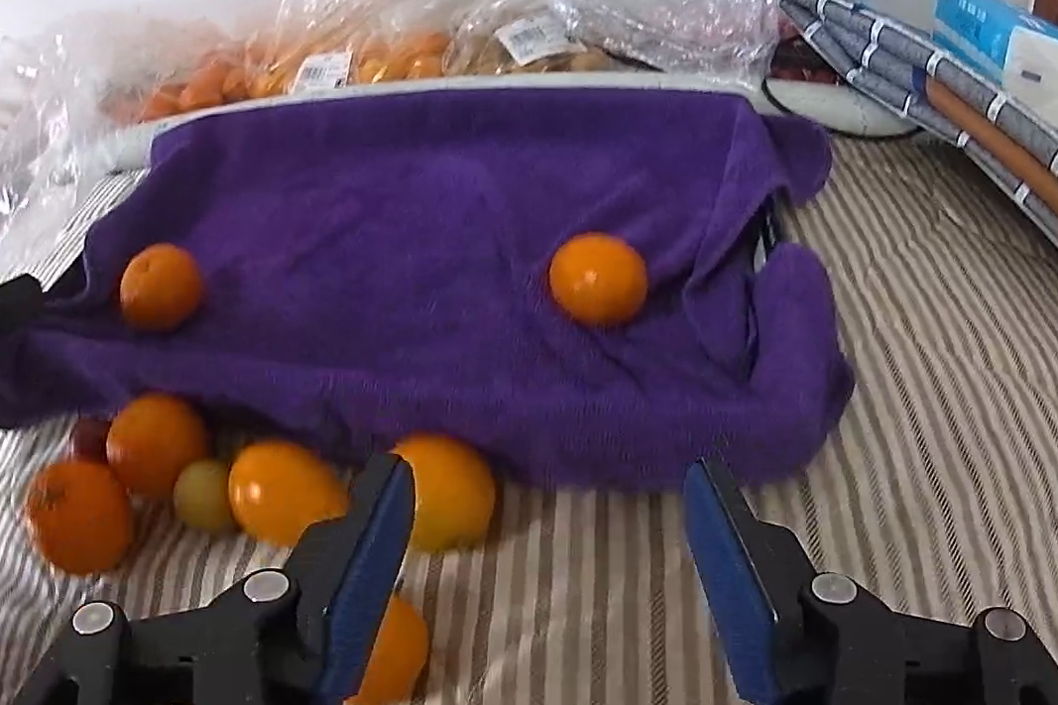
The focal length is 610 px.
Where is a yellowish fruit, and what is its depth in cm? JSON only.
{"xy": [456, 490], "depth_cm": 15.8}
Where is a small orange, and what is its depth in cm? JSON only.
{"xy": [594, 276], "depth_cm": 20.6}
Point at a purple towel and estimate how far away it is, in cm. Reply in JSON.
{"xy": [374, 244], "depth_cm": 27.3}
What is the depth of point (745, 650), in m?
0.066
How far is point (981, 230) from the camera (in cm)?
26.2
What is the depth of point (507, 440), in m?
0.167
